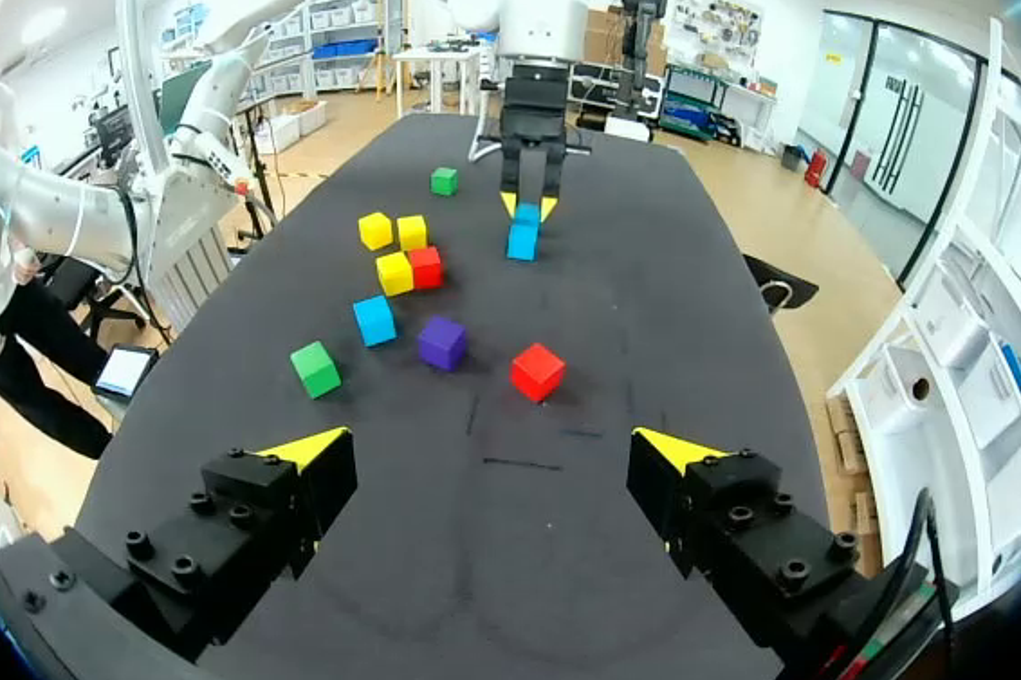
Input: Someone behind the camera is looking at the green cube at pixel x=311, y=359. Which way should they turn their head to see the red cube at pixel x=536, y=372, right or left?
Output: Right.
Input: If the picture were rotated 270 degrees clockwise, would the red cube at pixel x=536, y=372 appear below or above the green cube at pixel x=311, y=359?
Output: Above.
